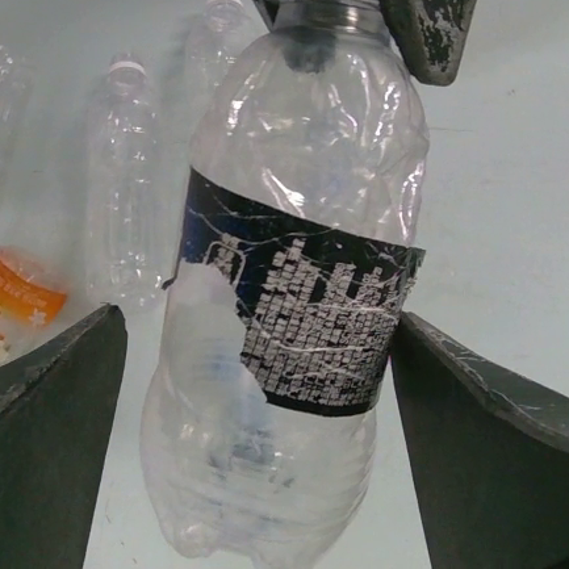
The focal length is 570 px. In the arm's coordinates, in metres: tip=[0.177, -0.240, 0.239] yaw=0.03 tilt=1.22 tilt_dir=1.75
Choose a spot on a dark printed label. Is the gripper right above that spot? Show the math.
Dark printed label: at (321, 280)
Going straight down, the gripper lands at: (252, 321)
Gap right in the image ≈ 0.028 m
Gap up in the image ≈ 0.001 m
Image right, in the arm's axes = (cos(yaw), sin(yaw)) = (cos(0.03), sin(0.03)) = (1.000, 0.030)
Image up, in the arm's axes = (-sin(yaw), cos(yaw)) = (-0.030, 1.000)
Move = gap right × image right + gap up × image up = 0.028 × (1.000, 0.030) + 0.001 × (-0.030, 1.000) = (0.028, 0.002) m
Target = tip + move = (0.177, -0.240) + (0.028, 0.002) = (0.205, -0.238) m
Length of the move = √(0.028² + 0.002²) = 0.028 m
Lined up (within 0.02 m)? 0.028 ≥ 0.02, so no
